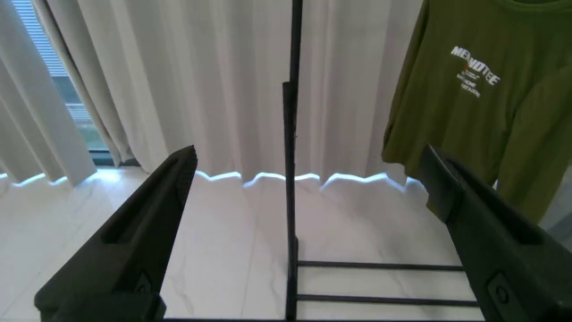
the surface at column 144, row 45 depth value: 123.3 centimeters
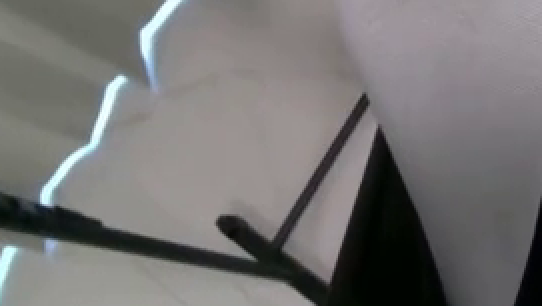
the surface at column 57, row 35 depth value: 137.0 centimeters
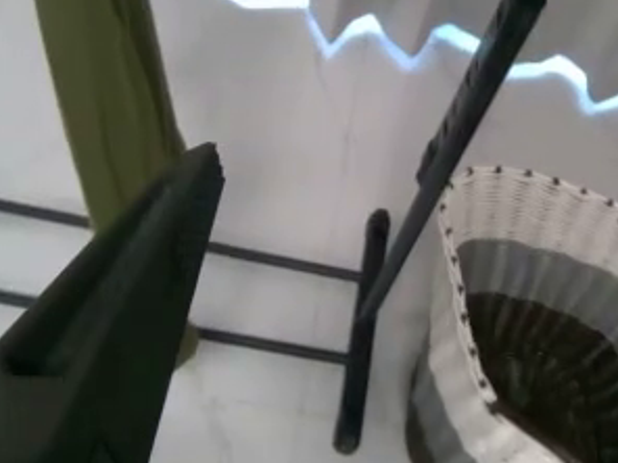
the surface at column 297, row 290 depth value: 116.7 centimeters
